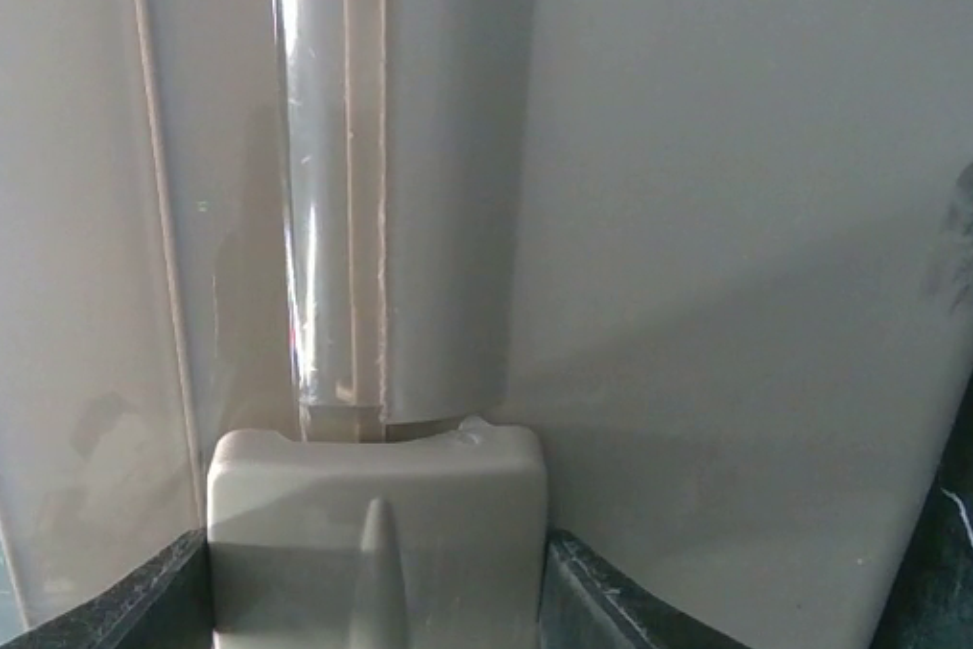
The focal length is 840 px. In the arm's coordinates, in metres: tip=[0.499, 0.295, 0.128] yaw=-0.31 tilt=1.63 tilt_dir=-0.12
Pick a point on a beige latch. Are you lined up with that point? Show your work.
Beige latch: pixel (377, 640)
Spot straight below the gripper: (737, 560)
Offset right in the picture ≈ -0.019 m
Offset up in the picture ≈ -0.005 m
Picture right, in the arm's axes = (cos(yaw), sin(yaw)) = (cos(-0.31), sin(-0.31)) = (0.952, -0.305)
Picture up, in the arm's axes = (-sin(yaw), cos(yaw)) = (0.305, 0.952)
Move = offset right × picture right + offset up × picture up = -0.019 × (0.952, -0.305) + (-0.005) × (0.305, 0.952) = (-0.020, 0.001) m
Goal = tip + move = (0.499, 0.295) + (-0.020, 0.001) = (0.479, 0.296) m
Length of the move = √((-0.020)² + 0.001²) = 0.02002 m
Lined up (within 0.02 m)? 0.02002 ≥ 0.02, so no
